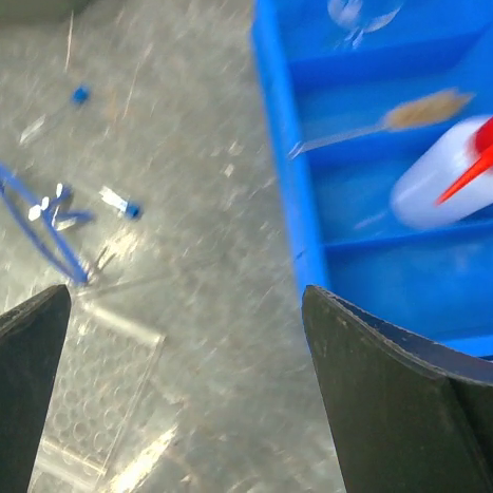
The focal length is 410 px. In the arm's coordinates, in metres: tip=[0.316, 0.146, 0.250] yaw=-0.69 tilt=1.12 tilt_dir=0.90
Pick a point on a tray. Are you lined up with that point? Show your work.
Tray: pixel (451, 284)
Going straight down, the gripper lands at: (203, 329)
Offset right in the picture: about 0.218 m
Offset up in the picture: about 0.034 m
Picture right, in the arm's axes = (cos(yaw), sin(yaw)) = (cos(-0.69), sin(-0.69)) = (0.771, -0.637)
Picture up, in the arm's axes = (-sin(yaw), cos(yaw)) = (0.637, 0.771)
Move = offset right * picture right + offset up * picture up = 0.218 * (0.771, -0.637) + 0.034 * (0.637, 0.771) = (0.190, -0.113) m
New position = tip + move = (0.316, 0.146) + (0.190, -0.113) = (0.506, 0.033) m
Length of the move = sqrt(0.190^2 + (-0.113)^2) = 0.221 m
Lined up (within 0.02 m)? 0.221 >= 0.02, so no
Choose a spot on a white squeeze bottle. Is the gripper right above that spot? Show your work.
White squeeze bottle: pixel (474, 166)
Going straight down, the gripper lands at: (203, 329)
Offset right in the picture: about 0.173 m
Offset up in the picture: about 0.088 m
Picture right, in the arm's axes = (cos(yaw), sin(yaw)) = (cos(-0.69), sin(-0.69)) = (0.771, -0.637)
Picture up, in the arm's axes = (-sin(yaw), cos(yaw)) = (0.637, 0.771)
Move = offset right * picture right + offset up * picture up = 0.173 * (0.771, -0.637) + 0.088 * (0.637, 0.771) = (0.189, -0.042) m
New position = tip + move = (0.316, 0.146) + (0.189, -0.042) = (0.505, 0.104) m
Length of the move = sqrt(0.189^2 + (-0.042)^2) = 0.194 m
Lined up (within 0.02 m)? 0.194 >= 0.02, so no
